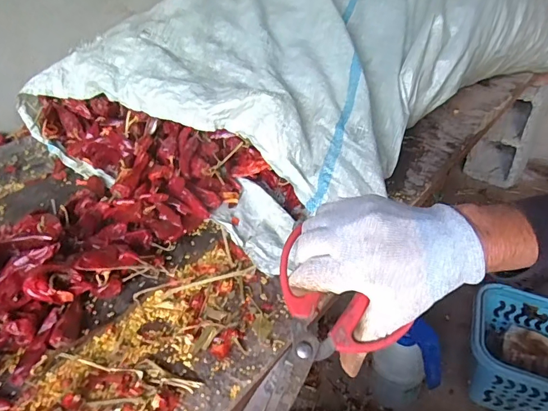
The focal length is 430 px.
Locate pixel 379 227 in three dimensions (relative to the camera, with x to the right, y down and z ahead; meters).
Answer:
(0.068, 0.014, 0.275)

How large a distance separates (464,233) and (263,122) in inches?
17.70

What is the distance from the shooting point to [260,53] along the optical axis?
31.99 inches

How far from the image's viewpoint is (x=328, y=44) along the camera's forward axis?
814mm

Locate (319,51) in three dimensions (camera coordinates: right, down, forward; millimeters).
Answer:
(88, -295, 817)

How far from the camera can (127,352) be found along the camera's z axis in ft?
1.670

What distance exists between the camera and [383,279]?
0.911 ft

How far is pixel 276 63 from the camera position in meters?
0.812

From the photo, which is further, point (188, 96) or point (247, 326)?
point (188, 96)

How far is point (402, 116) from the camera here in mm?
767

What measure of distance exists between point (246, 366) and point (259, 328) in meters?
0.051

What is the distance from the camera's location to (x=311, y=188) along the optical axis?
67.2cm

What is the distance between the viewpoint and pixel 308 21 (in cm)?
87.5

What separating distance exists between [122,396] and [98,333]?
88 millimetres

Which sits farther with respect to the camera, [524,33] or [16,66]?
[524,33]

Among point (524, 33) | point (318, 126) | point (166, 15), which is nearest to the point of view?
point (318, 126)

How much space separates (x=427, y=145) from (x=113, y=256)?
65.1 centimetres

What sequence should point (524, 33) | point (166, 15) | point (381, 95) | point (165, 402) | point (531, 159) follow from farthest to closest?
point (531, 159)
point (524, 33)
point (166, 15)
point (381, 95)
point (165, 402)

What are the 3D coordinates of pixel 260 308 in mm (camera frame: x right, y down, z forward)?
(-17, 132, 552)

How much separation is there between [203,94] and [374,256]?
0.538m

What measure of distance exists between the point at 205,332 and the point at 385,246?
320mm

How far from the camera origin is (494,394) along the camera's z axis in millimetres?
883

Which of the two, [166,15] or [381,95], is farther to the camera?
[166,15]
